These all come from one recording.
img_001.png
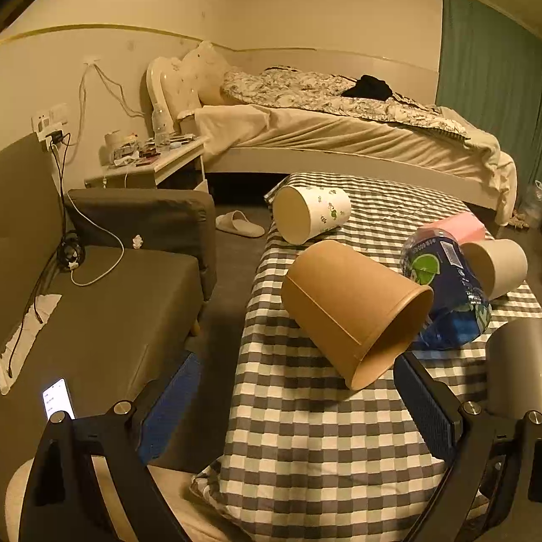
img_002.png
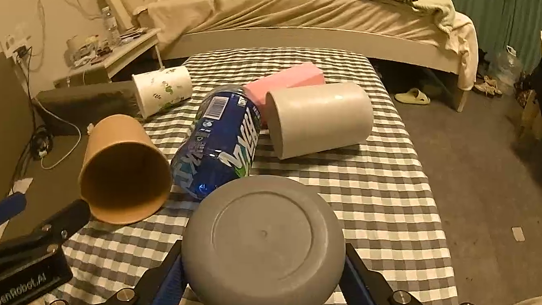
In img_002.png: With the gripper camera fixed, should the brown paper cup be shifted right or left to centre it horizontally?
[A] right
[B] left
A
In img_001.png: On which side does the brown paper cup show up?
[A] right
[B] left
A
